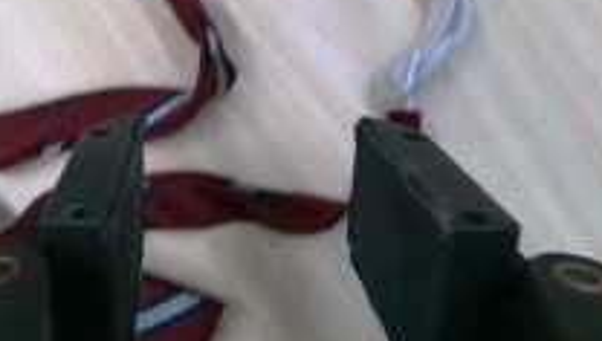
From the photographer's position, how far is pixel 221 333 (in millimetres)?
149

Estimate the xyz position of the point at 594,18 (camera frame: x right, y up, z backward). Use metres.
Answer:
(0.071, 0.038, -0.167)

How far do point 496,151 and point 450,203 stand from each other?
8.9 cm

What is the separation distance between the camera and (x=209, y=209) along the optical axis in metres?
0.145

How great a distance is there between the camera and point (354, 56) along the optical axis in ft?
0.519

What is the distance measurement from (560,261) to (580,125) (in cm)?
9.7

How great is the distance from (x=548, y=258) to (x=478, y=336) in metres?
0.012

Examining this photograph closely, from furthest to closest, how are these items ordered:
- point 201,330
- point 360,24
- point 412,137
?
point 360,24 → point 201,330 → point 412,137

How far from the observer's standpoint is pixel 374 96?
158mm

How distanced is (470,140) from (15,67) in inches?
4.45

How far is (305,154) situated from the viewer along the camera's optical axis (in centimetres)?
15.5

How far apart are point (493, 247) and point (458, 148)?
88 mm

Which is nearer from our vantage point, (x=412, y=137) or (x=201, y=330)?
(x=412, y=137)

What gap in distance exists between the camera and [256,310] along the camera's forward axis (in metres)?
0.151

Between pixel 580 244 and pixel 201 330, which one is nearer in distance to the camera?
pixel 201 330

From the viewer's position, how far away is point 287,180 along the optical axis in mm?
154

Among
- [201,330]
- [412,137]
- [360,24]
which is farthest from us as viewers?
[360,24]

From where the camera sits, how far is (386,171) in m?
0.091

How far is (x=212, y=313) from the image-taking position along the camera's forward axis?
139 mm

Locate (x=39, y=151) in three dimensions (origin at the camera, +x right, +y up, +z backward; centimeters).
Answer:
(-6.3, 0.4, -14.3)

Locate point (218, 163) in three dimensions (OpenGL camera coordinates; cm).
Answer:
(-2.0, 0.2, -15.2)

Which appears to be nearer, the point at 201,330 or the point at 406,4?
the point at 201,330

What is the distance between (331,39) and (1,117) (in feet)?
0.271
